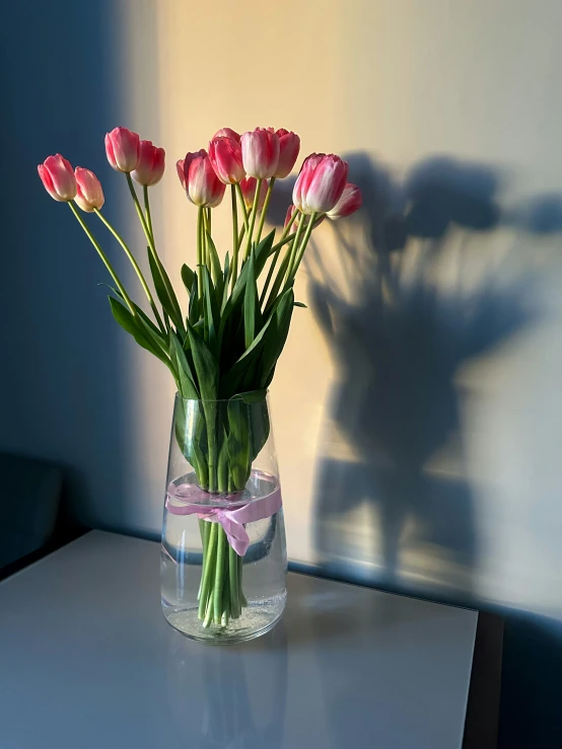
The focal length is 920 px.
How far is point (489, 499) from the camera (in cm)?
93.0
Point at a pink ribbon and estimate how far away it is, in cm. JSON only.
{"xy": [222, 513], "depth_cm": 83.0}
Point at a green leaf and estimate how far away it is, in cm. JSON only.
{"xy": [252, 355], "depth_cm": 82.2}
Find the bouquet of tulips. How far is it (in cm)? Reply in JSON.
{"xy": [216, 290], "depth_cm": 84.7}
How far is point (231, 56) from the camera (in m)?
0.945
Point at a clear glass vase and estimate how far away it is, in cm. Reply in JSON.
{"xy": [223, 521], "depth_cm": 82.9}
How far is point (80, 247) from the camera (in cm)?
107.8
